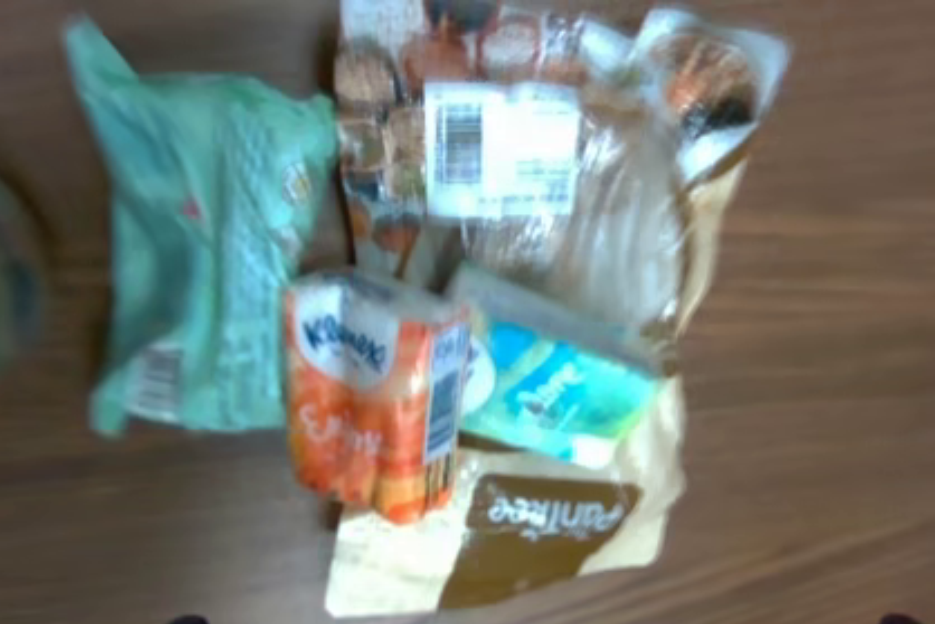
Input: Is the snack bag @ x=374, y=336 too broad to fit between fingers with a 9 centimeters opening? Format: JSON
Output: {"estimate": false}
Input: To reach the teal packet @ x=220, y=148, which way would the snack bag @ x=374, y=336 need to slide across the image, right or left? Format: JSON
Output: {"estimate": "left"}
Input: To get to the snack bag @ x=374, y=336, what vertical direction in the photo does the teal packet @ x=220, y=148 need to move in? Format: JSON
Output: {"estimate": "down"}
